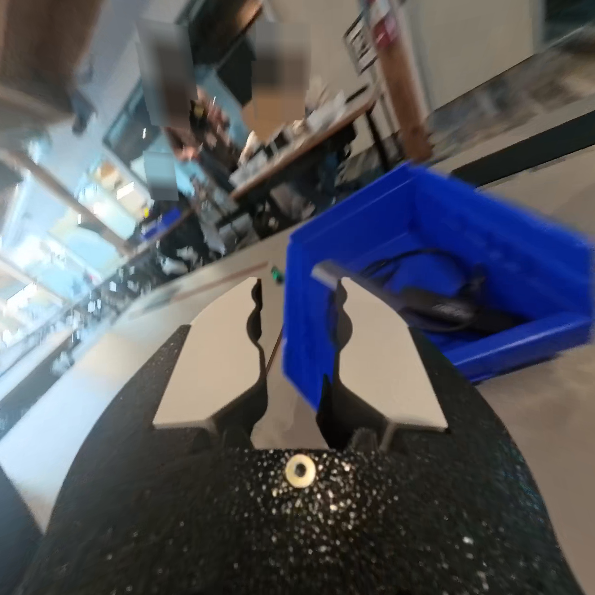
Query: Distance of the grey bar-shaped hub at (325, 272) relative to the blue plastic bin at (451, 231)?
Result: 6.5 in
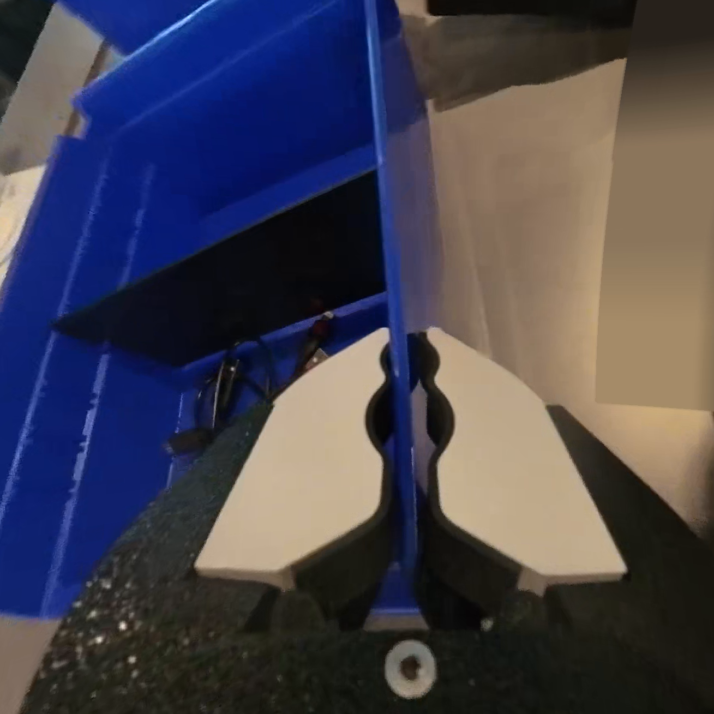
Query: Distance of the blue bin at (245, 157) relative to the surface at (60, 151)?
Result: 4.1 in
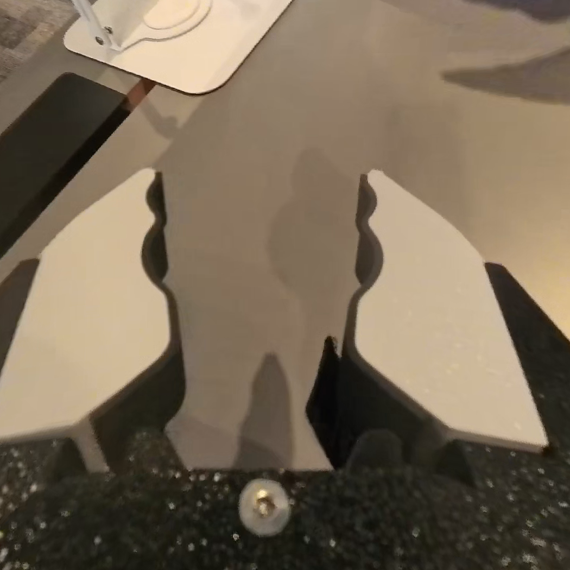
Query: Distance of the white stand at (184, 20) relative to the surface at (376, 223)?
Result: 15.6 in
